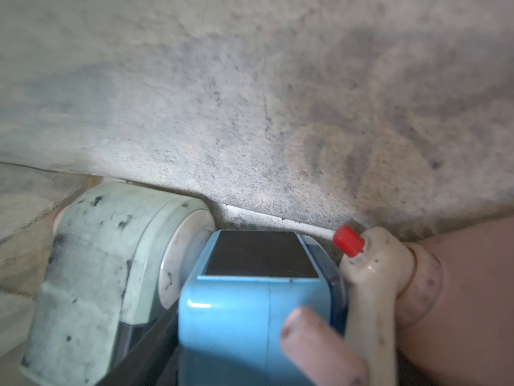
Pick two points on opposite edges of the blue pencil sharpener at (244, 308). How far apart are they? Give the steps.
Physical span ~ 5.6 cm
Opposite edges: (179, 308), (347, 308)
Apparent span = 347 - 179 = 168 px
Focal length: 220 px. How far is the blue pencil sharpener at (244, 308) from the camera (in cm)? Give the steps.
Distance from the camera = focal length * physical span / apparent span = 220 * 5.6 / 168 = 7.3 cm
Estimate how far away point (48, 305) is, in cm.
9.7
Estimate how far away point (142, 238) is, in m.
0.09
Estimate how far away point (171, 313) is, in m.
0.07
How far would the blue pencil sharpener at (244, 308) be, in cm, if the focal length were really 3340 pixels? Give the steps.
Distance from the camera = focal length * physical span / apparent span = 3340 * 5.6 / 168 = 111.3 cm
